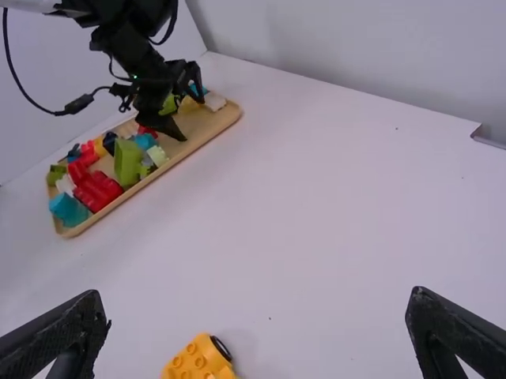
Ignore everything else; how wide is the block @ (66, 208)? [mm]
37
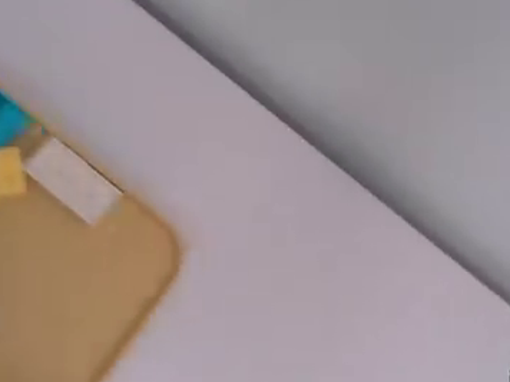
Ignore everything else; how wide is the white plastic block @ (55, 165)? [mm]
32
